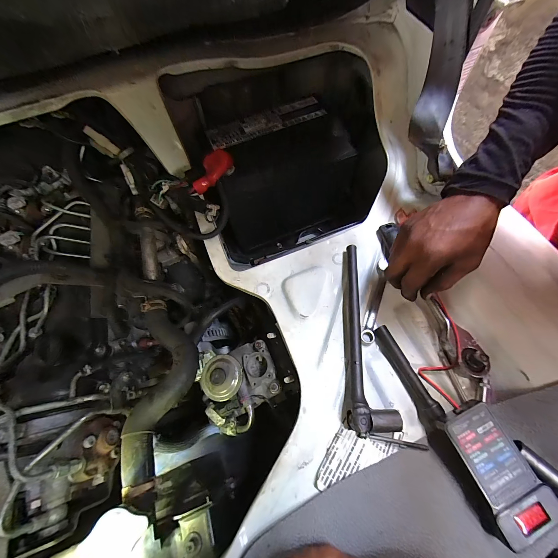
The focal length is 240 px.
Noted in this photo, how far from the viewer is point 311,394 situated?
30.3cm

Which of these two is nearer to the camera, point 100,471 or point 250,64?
point 100,471

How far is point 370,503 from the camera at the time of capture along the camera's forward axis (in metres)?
0.259

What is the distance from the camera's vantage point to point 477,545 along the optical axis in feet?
0.807

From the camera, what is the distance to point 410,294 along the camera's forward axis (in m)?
0.308

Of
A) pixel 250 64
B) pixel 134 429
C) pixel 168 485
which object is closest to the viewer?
pixel 134 429

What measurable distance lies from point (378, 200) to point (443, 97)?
155 mm

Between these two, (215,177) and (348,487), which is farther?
(215,177)

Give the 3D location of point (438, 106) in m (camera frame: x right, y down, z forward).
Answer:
(0.213, -0.231, 0.326)

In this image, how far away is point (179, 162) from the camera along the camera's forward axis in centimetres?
42.4

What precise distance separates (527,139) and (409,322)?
23.7 cm

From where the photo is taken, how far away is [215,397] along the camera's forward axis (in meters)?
0.353

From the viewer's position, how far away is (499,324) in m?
0.322

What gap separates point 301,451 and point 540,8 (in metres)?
1.212

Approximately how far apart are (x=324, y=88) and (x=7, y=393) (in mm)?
795

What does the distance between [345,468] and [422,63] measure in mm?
590

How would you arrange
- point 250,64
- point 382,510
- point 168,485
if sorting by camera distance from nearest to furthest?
point 382,510, point 168,485, point 250,64

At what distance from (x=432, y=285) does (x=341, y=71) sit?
0.521 meters

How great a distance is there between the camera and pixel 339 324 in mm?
348

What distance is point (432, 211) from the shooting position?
281 mm

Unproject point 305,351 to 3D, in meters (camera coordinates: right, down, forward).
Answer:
(0.035, 0.097, 0.328)

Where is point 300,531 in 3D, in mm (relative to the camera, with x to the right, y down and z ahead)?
(22, 260, 251)

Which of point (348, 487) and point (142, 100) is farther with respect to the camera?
point (142, 100)
